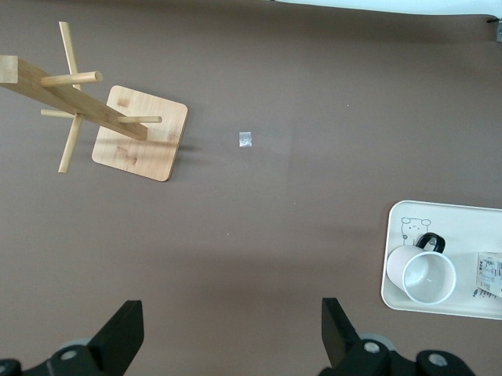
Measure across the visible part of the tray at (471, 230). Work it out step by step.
Actual span: about 22.2 cm
Edge pixels: (440, 313), (451, 204)
Span in pixels = sqrt((451 - 440)^2 + (313 - 204)^2) = 110 px
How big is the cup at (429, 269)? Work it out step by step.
Actual span: about 10.0 cm
Edge pixels: (396, 286), (449, 260)
Span in pixels = sqrt((449 - 396)^2 + (286 - 260)^2) = 59 px
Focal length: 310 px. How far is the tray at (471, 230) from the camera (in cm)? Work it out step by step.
Depth = focal length * actual span / span in pixels = 310 * 22.2 / 110 = 62.6 cm
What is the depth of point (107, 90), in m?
0.616
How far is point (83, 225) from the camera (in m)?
0.618
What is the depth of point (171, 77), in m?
0.615
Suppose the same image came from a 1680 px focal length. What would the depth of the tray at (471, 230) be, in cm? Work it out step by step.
Depth = focal length * actual span / span in pixels = 1680 * 22.2 / 110 = 339.1 cm
